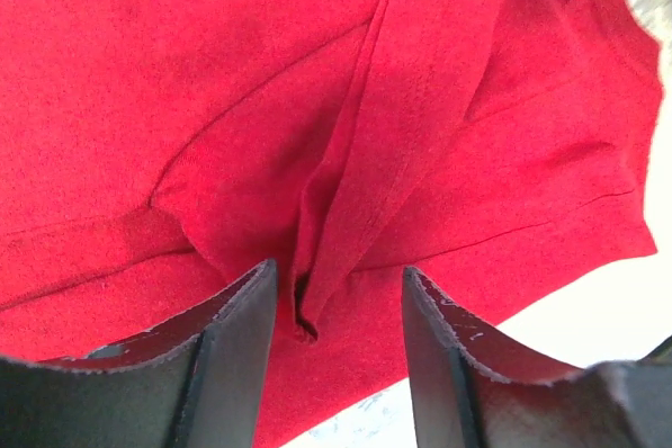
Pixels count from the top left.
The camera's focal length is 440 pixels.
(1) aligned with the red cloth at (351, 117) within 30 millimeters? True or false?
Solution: True
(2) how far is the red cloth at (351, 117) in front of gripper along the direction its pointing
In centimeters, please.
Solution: 6.1
